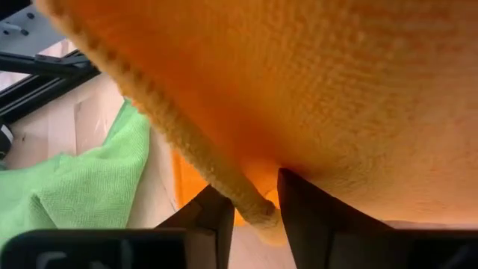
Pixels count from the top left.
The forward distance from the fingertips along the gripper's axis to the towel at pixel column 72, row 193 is 8.6 centimetres.
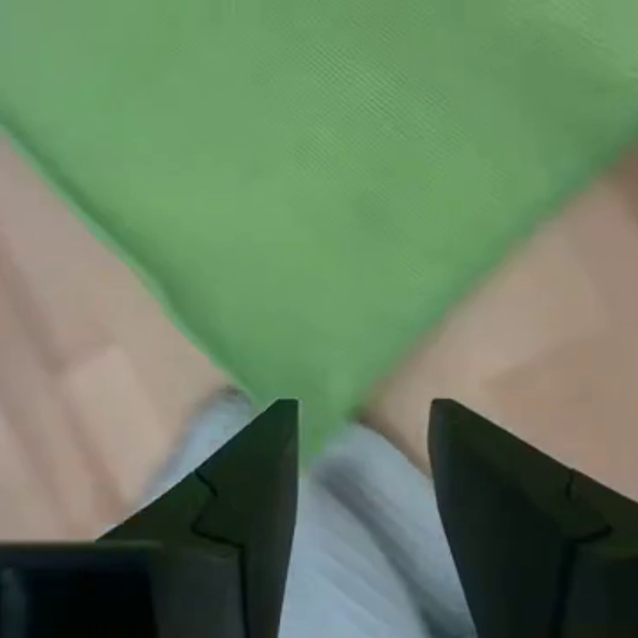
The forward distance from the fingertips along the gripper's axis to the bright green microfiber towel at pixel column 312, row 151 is 12.4 centimetres.
